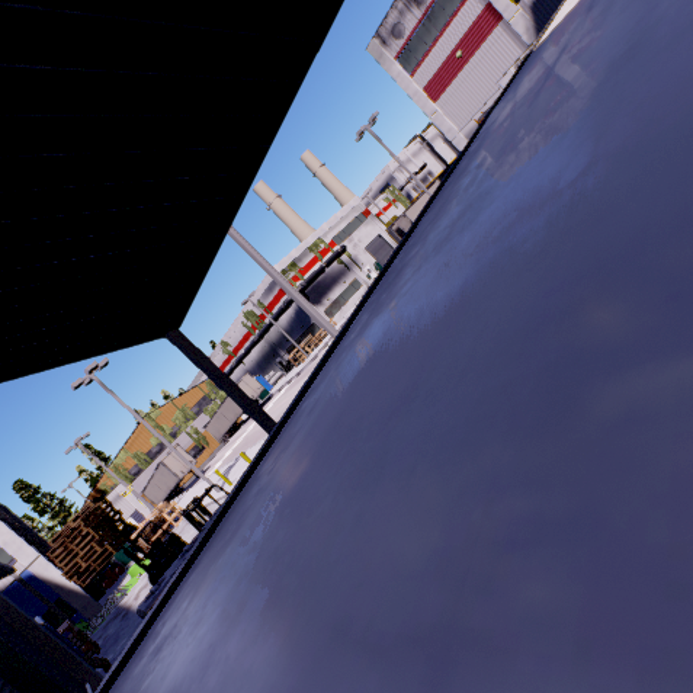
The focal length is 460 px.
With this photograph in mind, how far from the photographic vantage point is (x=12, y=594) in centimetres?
2434

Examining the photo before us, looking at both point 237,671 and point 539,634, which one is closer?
point 539,634

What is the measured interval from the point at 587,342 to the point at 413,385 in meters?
0.44

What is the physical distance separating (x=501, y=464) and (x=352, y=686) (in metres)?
0.31

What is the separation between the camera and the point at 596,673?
1.05ft

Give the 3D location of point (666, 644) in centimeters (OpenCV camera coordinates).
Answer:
(21, 19, 30)

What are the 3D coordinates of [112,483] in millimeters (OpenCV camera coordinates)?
(-29319, 17161, 54472)

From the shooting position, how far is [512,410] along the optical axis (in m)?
0.65

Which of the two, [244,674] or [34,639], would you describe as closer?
[244,674]

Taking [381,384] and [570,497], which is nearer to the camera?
[570,497]

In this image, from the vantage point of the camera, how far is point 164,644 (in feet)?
3.67

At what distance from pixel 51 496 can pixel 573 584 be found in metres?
61.8

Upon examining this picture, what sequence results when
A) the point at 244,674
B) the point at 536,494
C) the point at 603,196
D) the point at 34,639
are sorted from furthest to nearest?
the point at 34,639
the point at 603,196
the point at 244,674
the point at 536,494

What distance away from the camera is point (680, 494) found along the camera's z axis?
38 centimetres

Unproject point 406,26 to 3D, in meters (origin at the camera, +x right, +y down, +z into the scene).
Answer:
(4.26, -23.94, 38.13)

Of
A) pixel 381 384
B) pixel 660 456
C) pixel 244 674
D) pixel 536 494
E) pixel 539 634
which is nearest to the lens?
pixel 539 634

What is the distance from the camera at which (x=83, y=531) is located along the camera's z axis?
16.1 meters

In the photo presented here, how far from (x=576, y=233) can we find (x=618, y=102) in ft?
2.06

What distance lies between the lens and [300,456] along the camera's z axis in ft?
4.45

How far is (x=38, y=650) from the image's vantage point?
20.5 feet

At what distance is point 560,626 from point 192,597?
1.15 metres

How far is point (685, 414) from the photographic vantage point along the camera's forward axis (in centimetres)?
43

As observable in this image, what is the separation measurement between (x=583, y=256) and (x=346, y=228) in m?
71.8
